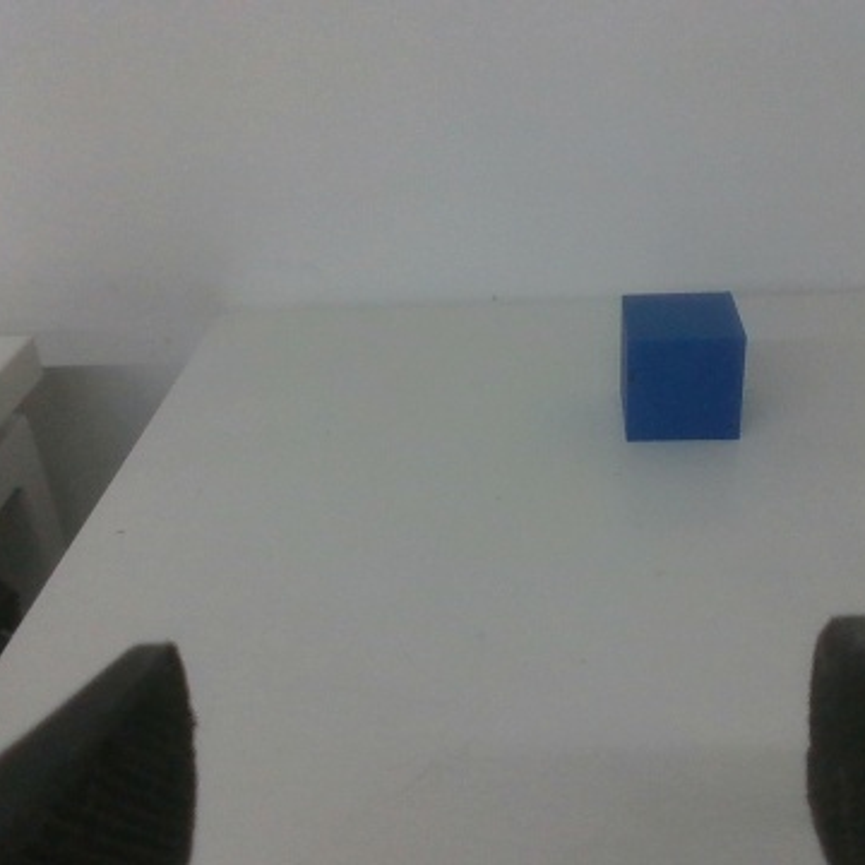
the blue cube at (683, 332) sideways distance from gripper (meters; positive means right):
+0.085
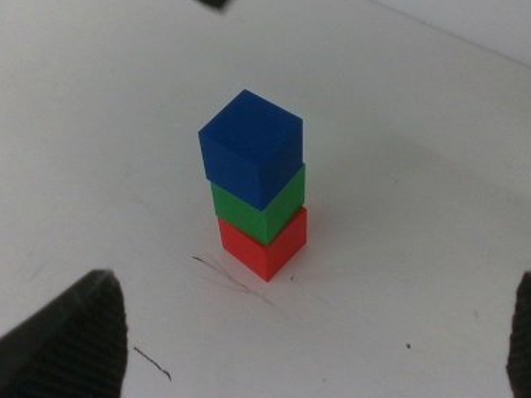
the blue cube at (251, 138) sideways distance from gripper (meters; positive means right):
-0.030
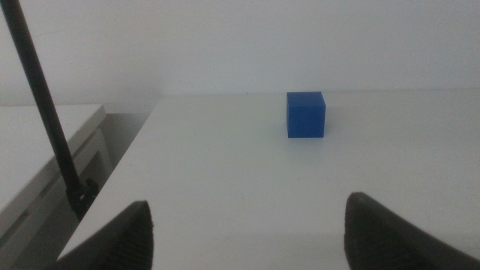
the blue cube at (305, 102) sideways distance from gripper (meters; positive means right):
+0.086
